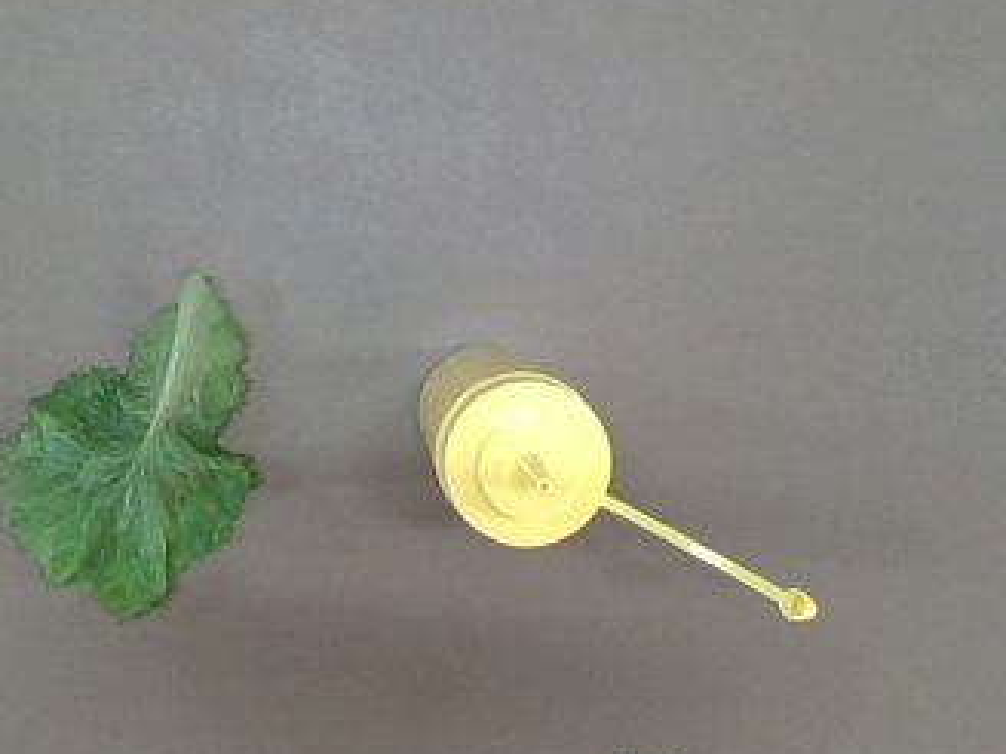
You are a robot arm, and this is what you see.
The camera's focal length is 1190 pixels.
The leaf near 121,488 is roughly 14 cm across.
